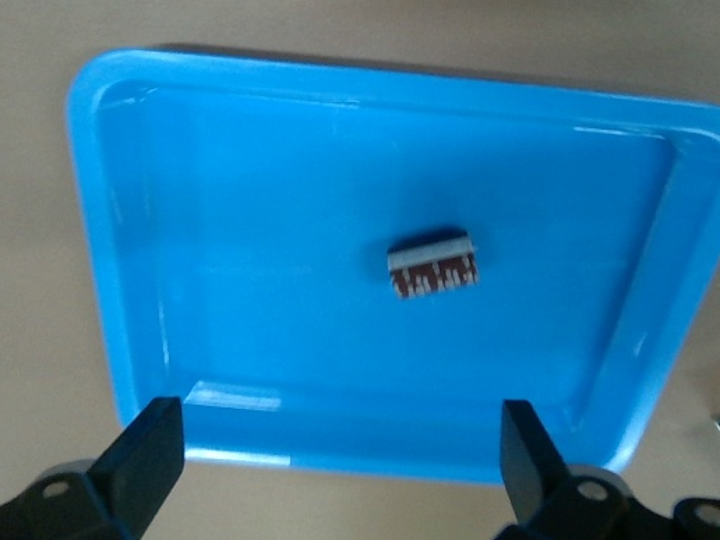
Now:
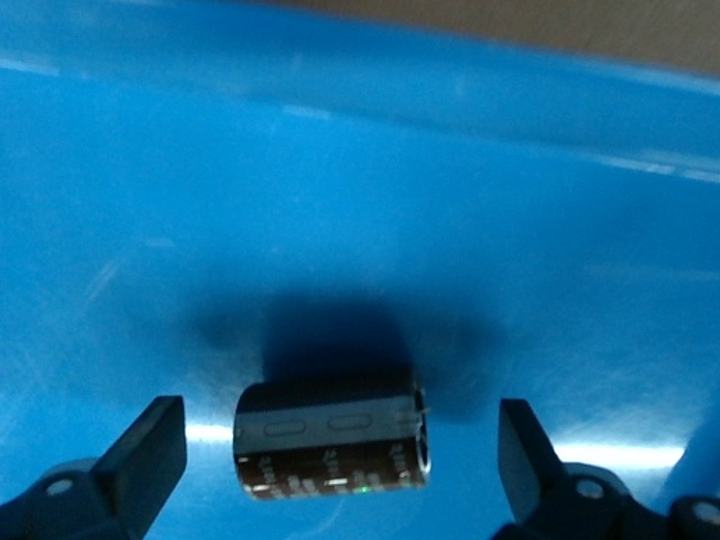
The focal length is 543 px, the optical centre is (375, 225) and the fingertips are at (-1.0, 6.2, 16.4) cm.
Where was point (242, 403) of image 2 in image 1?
[388, 251]
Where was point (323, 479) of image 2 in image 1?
[432, 276]
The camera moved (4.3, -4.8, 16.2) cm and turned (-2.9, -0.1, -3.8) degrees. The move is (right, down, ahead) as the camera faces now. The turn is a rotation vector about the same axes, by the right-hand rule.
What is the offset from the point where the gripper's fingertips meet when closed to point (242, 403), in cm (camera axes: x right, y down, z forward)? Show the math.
Match in image 1: (388, 251)
Lens distortion: small
Without the rotation = (388, 251) rotated by (2.9, 0.1, 3.8) degrees = (388, 224)
Disparity in y = 224 - 403 = -179 px
Pixels from centre = 224 - 225 = -1 px
Depth = (focal length * move down - pixels from centre * move ahead) / disparity = (543 * (-4.8) - (-1) * 16.2) / (-179) = (-2606.4 - (-16.2)) / (-179) = -2590.2 / (-179) = 14.5 cm
Right of the camera = (x - centre x) * depth / focal length = (242 - 375) * 14.5 / 543 = -3.6 cm
Down from the camera = (y - centre y) * depth / focal length = (403 - 225) * 14.5 / 543 = 4.8 cm
From the fingertips = (right, down, depth) - fingertips = (-3.6, 4.8, 14.5) - (-1.0, 6.2, 16.4) = (-2.6, -1.4, -1.9) cm
Is that point where the fingertips would close? maybe
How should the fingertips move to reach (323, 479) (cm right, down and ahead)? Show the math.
Match in image 1: (432, 276)
Lens distortion: small
Without the rotation = (432, 276) rotated by (2.9, 0.1, 3.8) degrees = (430, 252)
Disparity in y = 252 - 479 = -227 px
Pixels from centre = 252 - 225 = 27 px
Depth = (focal length * move down - pixels from centre * move ahead) / disparity = (543 * (-4.8) - 27 * 16.2) / (-227) = (-2606.4 - 437.4) / (-227) = -3043.8 / (-227) = 13.4 cm
Right of the camera = (x - centre x) * depth / focal length = (323 - 375) * 13.4 / 543 = -1.3 cm
Down from the camera = (y - centre y) * depth / focal length = (479 - 225) * 13.4 / 543 = 6.3 cm
From the fingertips = (right, down, depth) - fingertips = (-1.3, 6.3, 13.4) - (-1.0, 6.2, 16.4) = (-0.3, 0.1, -3.0) cm
Is that point where the fingertips would close? maybe
